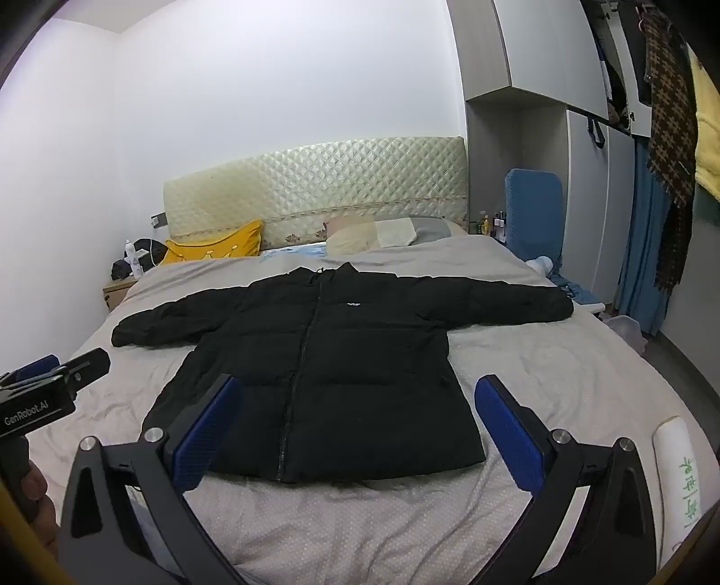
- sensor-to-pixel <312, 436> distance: 33.6 cm.
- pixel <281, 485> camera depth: 30.6 cm.
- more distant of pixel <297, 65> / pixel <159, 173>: Pixel <159, 173>.
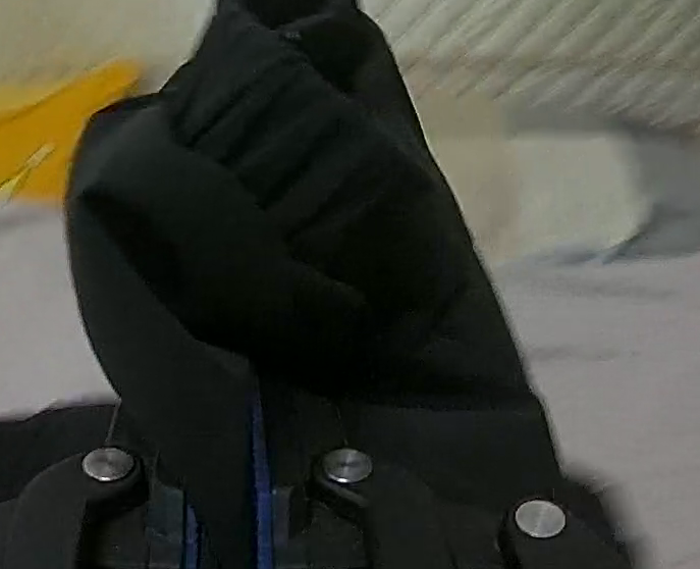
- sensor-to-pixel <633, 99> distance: 96.2 cm.
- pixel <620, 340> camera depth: 61.2 cm.
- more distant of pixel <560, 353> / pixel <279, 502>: Pixel <560, 353>.
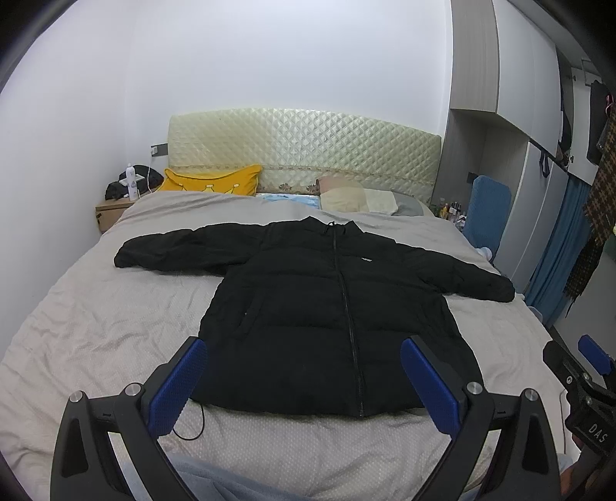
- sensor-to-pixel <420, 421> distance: 30.8 cm.
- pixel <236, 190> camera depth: 112.9 cm.
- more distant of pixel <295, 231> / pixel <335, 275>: Pixel <295, 231>.
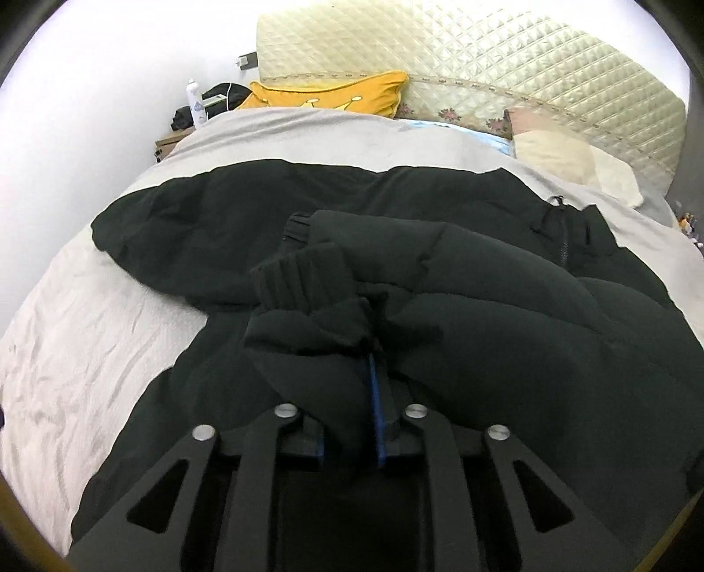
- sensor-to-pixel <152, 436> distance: 12.0 cm.
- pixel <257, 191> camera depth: 24.1 cm.
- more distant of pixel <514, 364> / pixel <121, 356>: Pixel <121, 356>.
